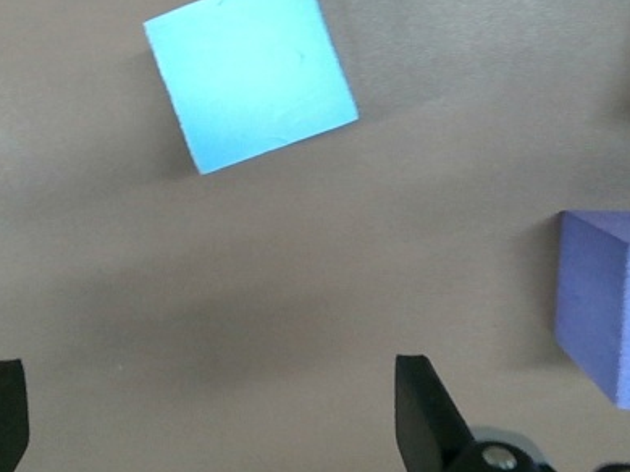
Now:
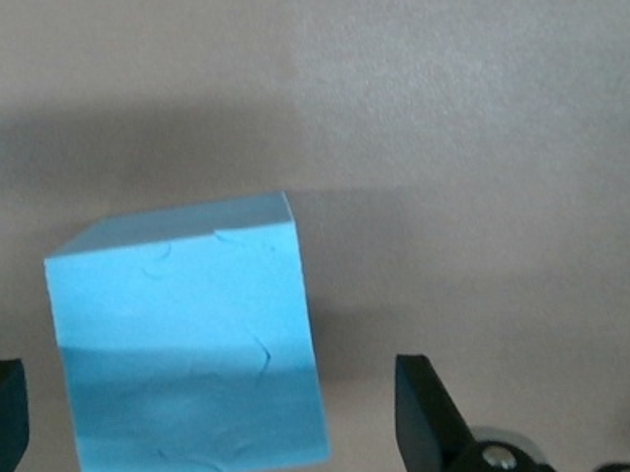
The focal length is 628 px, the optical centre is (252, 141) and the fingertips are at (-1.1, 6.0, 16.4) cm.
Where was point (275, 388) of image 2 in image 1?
[311, 75]
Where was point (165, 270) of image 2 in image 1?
[223, 12]
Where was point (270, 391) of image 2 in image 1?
[308, 79]
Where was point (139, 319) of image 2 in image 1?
[213, 49]
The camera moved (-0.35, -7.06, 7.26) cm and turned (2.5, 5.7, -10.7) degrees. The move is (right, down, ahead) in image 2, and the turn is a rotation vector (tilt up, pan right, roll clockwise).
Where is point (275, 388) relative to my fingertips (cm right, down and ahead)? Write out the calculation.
Same point in image 1: (311, 75)
Lens distortion: small
Corrected for the turn = (311, 75) rotated by (-2.5, -5.7, 10.7) degrees = (257, 109)
Disparity in y = 109 - 388 = -279 px
Pixels from centre = 109 - 141 = -32 px
Depth = (focal length * move down - pixels from centre * move ahead) / disparity = (628 * (-7.06) - (-32) * 7.26) / (-279) = (-4433.68 - (-232.32)) / (-279) = -4201.36 / (-279) = 15.1 cm
Right of the camera = (x - centre x) * depth / focal length = (275 - 252) * 15.1 / 628 = 0.6 cm
Down from the camera = (y - centre y) * depth / focal length = (388 - 141) * 15.1 / 628 = 5.9 cm
From the fingertips = (right, down, depth) - fingertips = (0.6, 5.9, 15.1) - (-1.1, 6.0, 16.4) = (1.7, -0.1, -1.3) cm
Between the fingers? yes
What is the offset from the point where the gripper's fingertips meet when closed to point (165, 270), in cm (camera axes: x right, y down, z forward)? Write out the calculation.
Same point in image 1: (223, 12)
Lens distortion: small
Corrected for the turn = (223, 12) rotated by (-2.5, -5.7, 10.7) degrees = (183, 30)
Disparity in y = 30 - 270 = -240 px
Pixels from centre = 30 - 141 = -111 px
Depth = (focal length * move down - pixels from centre * move ahead) / disparity = (628 * (-7.06) - (-111) * 7.26) / (-240) = (-4433.68 - (-805.86)) / (-240) = -3627.82 / (-240) = 15.1 cm
Right of the camera = (x - centre x) * depth / focal length = (165 - 252) * 15.1 / 628 = -2.1 cm
Down from the camera = (y - centre y) * depth / focal length = (270 - 141) * 15.1 / 628 = 3.1 cm
From the fingertips = (right, down, depth) - fingertips = (-2.1, 3.1, 15.1) - (-1.1, 6.0, 16.4) = (-1.0, -2.9, -1.3) cm
Between the fingers? no
